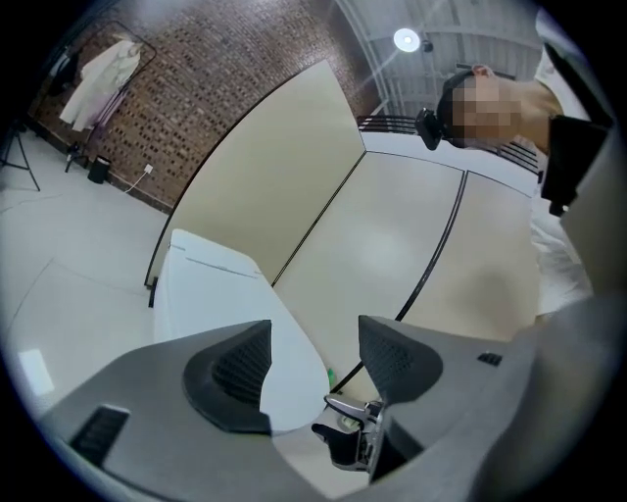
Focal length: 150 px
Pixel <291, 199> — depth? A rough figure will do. Looks like 96 cm.
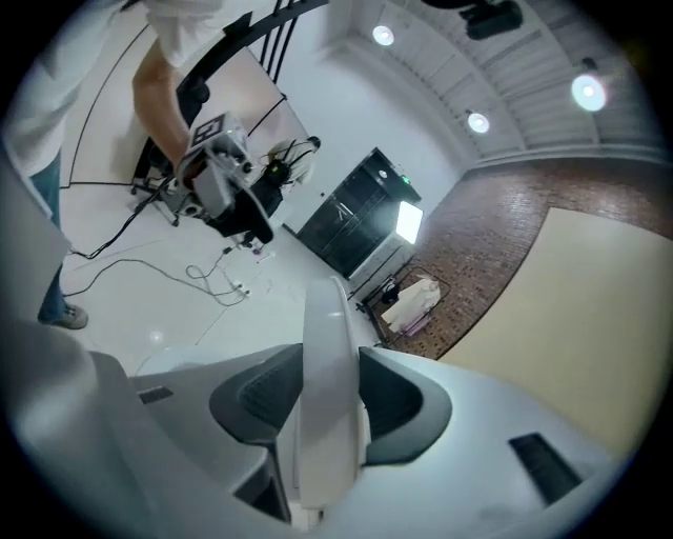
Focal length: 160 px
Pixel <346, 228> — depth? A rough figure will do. Looks like 421 cm.
